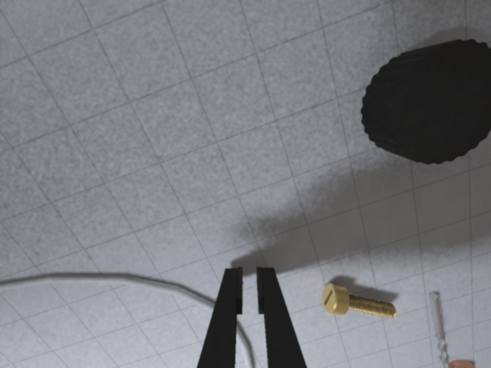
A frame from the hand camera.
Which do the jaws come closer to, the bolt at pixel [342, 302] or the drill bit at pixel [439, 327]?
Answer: the bolt
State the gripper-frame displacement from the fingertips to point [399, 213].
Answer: right: 7.8 cm, up: 3.3 cm, forward: 0.8 cm
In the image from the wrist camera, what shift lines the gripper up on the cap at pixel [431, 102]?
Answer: right: 6.5 cm, up: 8.9 cm
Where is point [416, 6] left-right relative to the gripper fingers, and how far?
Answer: right: 6.5 cm
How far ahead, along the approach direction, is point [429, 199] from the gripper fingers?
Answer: 0.9 cm
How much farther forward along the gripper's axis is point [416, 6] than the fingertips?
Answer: 0.7 cm
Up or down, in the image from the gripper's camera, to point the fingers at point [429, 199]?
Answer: up
